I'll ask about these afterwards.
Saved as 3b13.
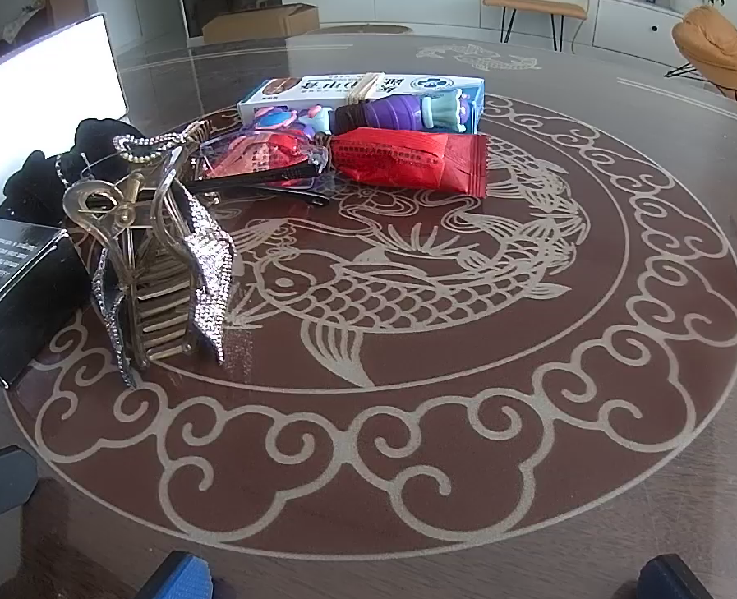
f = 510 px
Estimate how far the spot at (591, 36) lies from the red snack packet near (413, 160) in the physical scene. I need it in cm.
260.9 cm
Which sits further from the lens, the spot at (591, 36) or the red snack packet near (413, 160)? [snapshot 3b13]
the spot at (591, 36)
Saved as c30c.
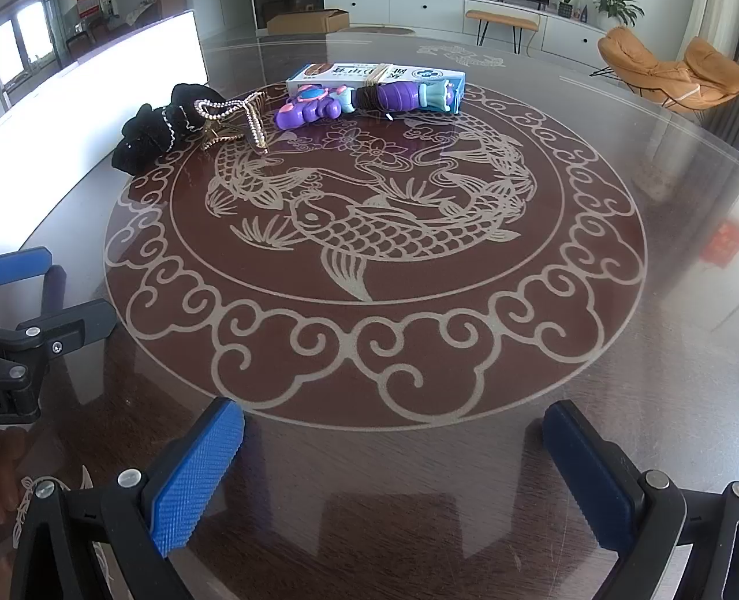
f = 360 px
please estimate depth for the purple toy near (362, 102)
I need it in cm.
22.1 cm
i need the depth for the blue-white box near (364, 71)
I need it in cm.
24.6 cm
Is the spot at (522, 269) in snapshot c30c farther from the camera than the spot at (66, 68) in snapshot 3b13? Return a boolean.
false
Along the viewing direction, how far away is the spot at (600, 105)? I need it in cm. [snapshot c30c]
28.2 cm
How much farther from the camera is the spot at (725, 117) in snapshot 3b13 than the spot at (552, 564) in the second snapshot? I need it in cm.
26.8 cm
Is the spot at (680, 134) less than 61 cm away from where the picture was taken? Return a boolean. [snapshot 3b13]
true
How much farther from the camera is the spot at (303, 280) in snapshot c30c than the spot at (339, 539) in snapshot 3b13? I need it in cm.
3.9 cm
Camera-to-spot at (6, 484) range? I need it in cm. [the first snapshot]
11.5 cm
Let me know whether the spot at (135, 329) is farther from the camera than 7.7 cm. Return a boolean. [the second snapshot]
true
